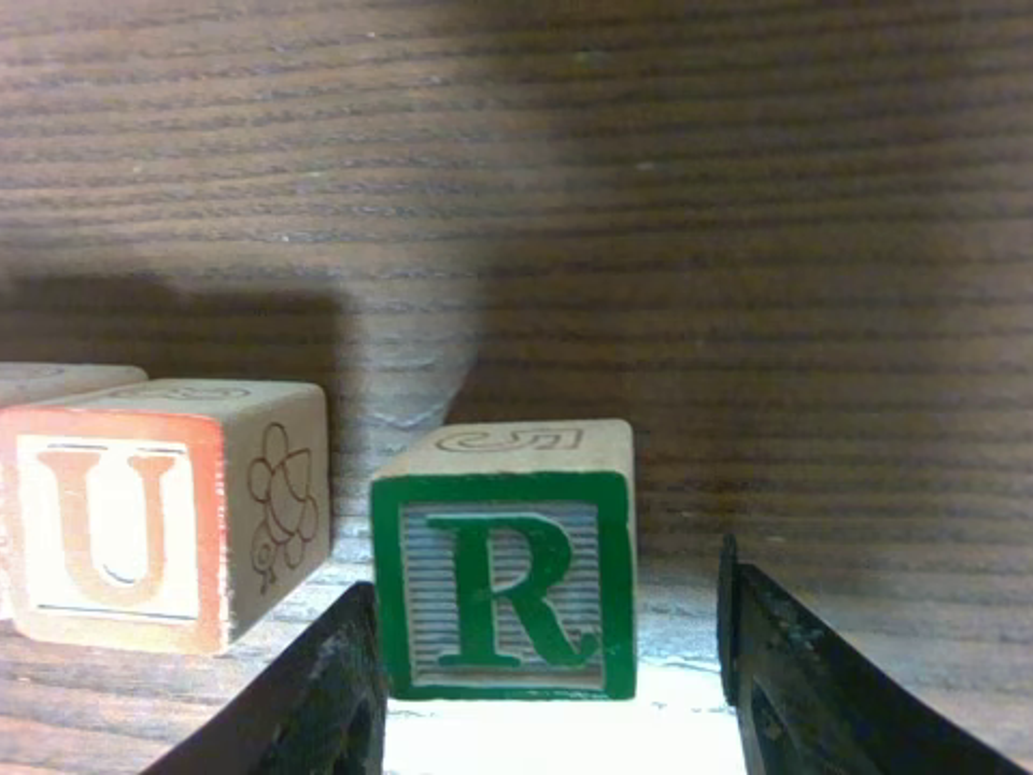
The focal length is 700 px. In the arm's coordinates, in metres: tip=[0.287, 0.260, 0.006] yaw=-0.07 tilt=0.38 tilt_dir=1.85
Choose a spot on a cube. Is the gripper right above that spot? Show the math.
Cube: pixel (500, 502)
Spot straight below the gripper: (538, 640)
Offset right in the picture ≈ -0.002 m
Offset up in the picture ≈ 0.023 m
Picture right, in the arm's axes = (cos(yaw), sin(yaw)) = (cos(-0.07), sin(-0.07)) = (0.998, -0.070)
Picture up, in the arm's axes = (-sin(yaw), cos(yaw)) = (0.070, 0.998)
Move = offset right * picture right + offset up * picture up = -0.002 * (0.998, -0.070) + 0.023 * (0.070, 0.998) = (0.000, 0.023) m
Goal = tip + move = (0.287, 0.260) + (0.000, 0.023) = (0.287, 0.283) m
Distance to move = sqrt(0.000^2 + 0.023^2) = 0.023 m
Lined up (within 0.02 m)? 0.023 >= 0.02, so no
